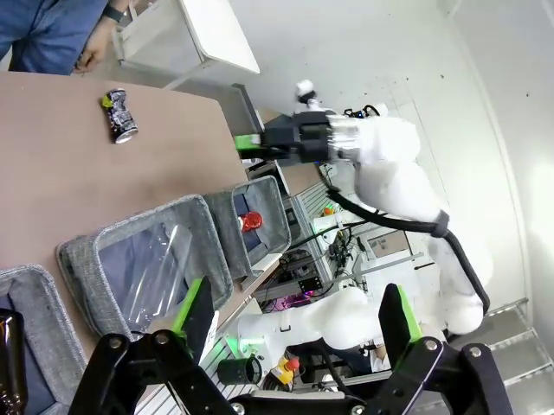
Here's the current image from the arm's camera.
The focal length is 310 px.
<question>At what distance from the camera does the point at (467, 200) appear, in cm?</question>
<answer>about 299.7 cm</answer>
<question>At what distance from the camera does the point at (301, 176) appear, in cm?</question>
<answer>about 216.7 cm</answer>
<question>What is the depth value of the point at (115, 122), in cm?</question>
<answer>about 54.0 cm</answer>
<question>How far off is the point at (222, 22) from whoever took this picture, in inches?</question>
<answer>about 51.0 in</answer>
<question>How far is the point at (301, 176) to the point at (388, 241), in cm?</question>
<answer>about 118.2 cm</answer>
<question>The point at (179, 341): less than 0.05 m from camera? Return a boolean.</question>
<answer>false</answer>
